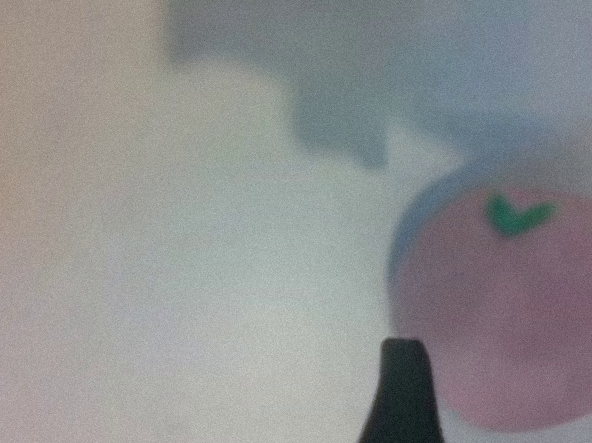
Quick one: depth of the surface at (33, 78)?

20.7 centimeters

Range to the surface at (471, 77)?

20.3 centimeters

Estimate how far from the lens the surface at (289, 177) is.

21.0 centimeters

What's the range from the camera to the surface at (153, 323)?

21.9 centimeters

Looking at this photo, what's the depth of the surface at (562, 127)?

20.5 centimeters

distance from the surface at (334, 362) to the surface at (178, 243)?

7.5 centimeters

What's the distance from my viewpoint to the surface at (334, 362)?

21.9 centimeters

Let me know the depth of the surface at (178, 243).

21.4 centimeters

